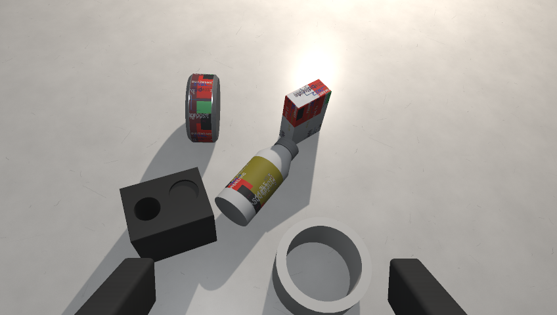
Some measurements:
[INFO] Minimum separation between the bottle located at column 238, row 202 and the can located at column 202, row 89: 51 mm
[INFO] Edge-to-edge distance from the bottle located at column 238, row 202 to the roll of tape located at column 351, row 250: 43 mm
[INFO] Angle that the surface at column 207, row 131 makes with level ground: 80°
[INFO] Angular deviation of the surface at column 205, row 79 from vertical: 76°
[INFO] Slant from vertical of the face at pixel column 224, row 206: 0°
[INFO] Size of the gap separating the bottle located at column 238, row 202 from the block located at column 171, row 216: 10 mm
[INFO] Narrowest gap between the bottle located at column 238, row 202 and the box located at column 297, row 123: 14 mm
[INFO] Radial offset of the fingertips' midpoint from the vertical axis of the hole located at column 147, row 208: 163 mm
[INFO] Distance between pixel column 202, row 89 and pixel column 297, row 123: 120 mm
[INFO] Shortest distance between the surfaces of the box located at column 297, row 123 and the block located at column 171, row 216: 133 mm
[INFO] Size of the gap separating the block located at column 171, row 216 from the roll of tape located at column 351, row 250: 68 mm
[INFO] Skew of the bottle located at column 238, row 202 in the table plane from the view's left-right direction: 55°
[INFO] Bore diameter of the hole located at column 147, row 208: 25 mm
